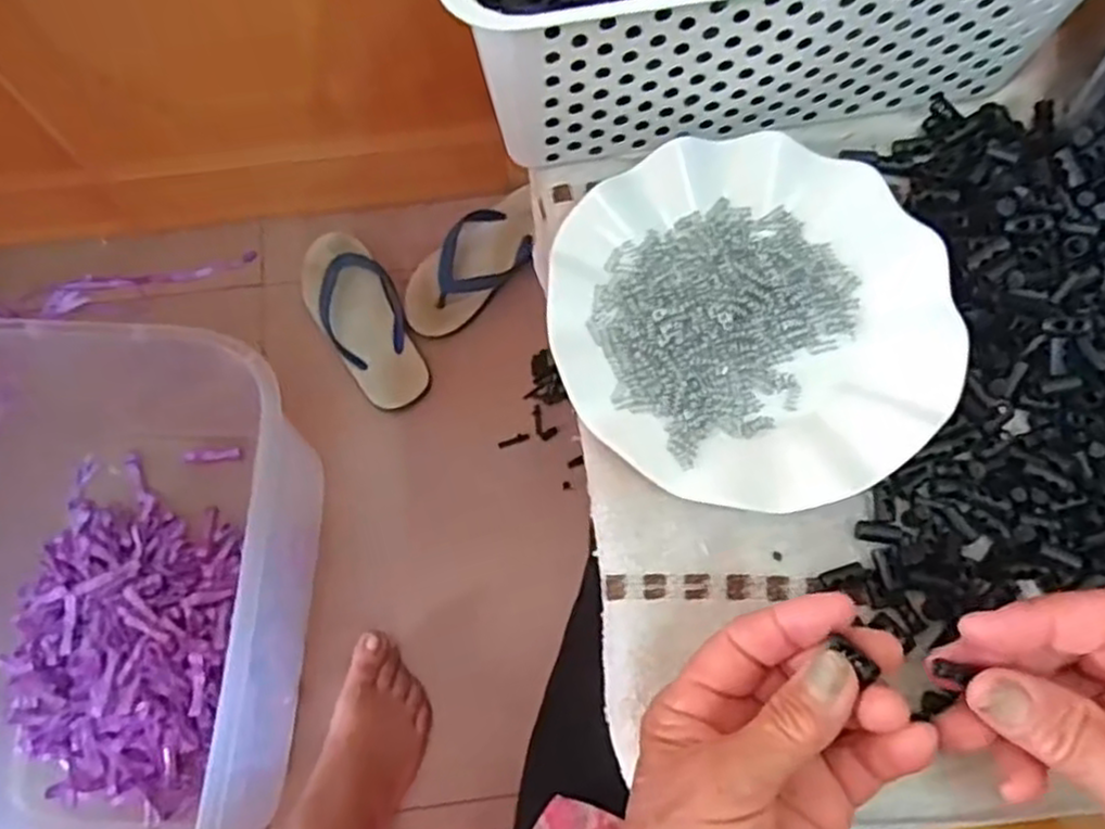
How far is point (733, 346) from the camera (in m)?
0.353
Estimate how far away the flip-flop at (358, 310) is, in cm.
90.8
